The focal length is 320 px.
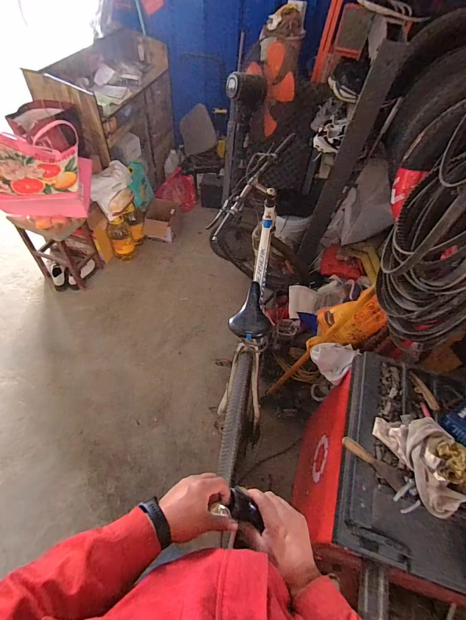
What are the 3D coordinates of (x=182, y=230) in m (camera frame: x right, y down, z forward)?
(-0.363, -0.566, 2.250)

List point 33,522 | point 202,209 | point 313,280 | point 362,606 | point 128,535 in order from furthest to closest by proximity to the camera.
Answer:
point 202,209, point 313,280, point 33,522, point 362,606, point 128,535

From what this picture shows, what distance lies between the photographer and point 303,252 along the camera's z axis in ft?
6.314

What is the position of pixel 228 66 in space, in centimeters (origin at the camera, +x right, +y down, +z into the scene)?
(-2.7, -165.5, 214.5)

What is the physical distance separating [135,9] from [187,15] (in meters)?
0.333

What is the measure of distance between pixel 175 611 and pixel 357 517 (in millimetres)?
584

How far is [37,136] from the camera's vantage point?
162.1 centimetres

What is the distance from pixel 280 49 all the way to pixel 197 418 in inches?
74.40

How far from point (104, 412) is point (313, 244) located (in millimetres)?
1461

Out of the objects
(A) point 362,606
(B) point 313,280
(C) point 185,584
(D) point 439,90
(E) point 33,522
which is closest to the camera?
(C) point 185,584

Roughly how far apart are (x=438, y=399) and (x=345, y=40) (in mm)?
1857

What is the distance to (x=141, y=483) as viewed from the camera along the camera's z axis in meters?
1.412

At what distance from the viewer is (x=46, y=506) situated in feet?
4.404

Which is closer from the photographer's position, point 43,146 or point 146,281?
point 43,146

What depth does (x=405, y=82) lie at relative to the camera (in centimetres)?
164.2

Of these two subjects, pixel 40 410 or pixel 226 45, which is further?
pixel 226 45

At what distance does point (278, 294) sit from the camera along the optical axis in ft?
6.363

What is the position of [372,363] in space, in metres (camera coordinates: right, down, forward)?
(0.440, 0.169, 0.994)

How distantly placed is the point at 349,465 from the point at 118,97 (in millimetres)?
2218

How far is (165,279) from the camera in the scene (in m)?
2.085

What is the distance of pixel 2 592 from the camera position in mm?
373

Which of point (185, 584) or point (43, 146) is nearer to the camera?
point (185, 584)

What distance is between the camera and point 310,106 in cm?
184.5
